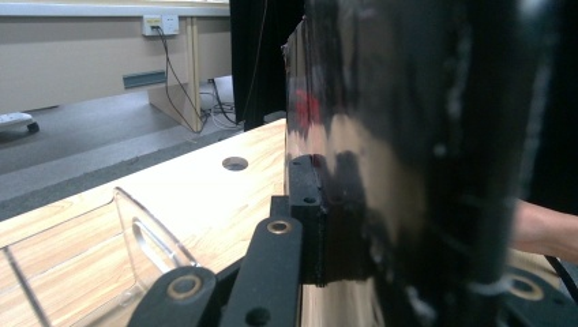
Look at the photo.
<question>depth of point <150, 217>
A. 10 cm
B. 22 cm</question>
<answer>B</answer>
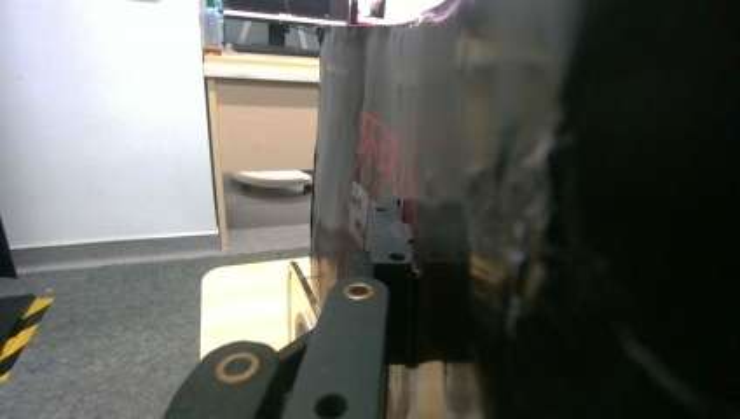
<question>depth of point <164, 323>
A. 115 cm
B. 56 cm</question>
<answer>A</answer>
